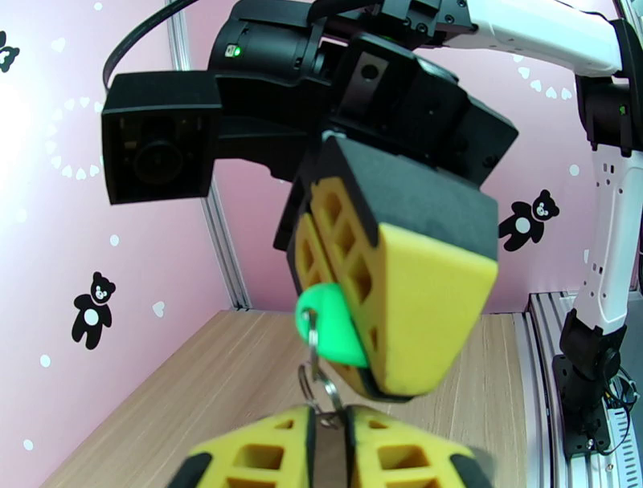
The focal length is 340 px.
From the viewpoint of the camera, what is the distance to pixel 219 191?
80.6 centimetres

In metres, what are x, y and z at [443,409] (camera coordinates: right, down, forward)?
(0.158, 0.219, 0.411)

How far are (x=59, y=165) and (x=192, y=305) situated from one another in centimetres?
46.2

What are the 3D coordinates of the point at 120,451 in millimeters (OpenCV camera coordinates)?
(-353, 336, 396)

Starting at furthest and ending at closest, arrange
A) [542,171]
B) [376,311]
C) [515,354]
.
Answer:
[542,171] > [515,354] > [376,311]

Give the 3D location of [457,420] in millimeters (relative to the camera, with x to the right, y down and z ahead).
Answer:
(172, 227, 384)

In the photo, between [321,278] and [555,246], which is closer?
[321,278]

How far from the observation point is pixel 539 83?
0.46 meters

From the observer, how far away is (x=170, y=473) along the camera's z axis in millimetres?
362

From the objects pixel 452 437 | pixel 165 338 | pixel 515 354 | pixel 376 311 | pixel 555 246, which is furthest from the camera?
pixel 165 338

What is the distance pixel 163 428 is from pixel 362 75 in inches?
22.97

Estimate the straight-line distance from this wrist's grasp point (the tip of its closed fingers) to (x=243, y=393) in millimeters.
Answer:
497

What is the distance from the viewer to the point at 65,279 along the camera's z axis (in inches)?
18.13

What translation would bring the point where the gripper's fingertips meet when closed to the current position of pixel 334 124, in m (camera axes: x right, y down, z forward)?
(-0.001, -0.091, 0.017)

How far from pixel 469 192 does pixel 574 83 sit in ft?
2.00

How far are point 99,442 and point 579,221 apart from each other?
101.3 cm

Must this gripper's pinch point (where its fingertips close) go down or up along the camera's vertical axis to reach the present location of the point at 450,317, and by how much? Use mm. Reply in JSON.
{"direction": "up", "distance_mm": 33}

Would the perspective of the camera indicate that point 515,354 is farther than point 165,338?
No

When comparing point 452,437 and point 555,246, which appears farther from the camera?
point 555,246

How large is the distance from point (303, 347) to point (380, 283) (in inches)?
22.89

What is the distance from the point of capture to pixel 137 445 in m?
0.41

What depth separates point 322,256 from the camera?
10.2cm

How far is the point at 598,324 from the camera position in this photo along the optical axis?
268 millimetres

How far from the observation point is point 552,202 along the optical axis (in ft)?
1.77

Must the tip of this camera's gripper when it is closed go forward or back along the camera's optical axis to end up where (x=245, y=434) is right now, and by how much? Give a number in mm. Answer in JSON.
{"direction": "back", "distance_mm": 21}

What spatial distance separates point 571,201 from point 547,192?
5.8 cm

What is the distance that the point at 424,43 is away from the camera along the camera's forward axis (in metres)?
0.15
